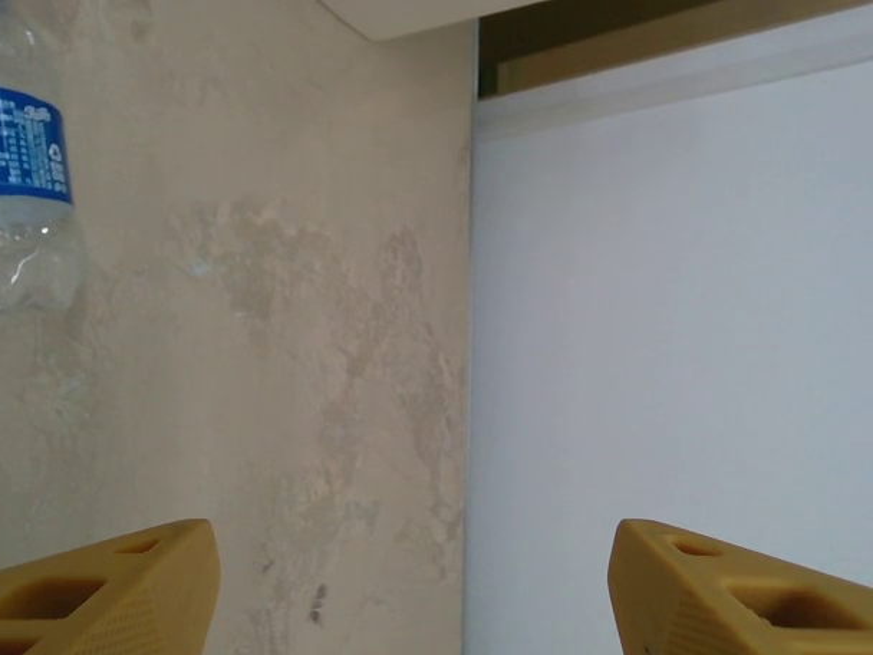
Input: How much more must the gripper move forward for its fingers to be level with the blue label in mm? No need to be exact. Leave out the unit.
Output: 159
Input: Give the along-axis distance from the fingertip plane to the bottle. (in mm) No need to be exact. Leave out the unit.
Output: 149
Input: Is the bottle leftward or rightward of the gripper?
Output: left
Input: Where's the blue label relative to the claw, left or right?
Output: left
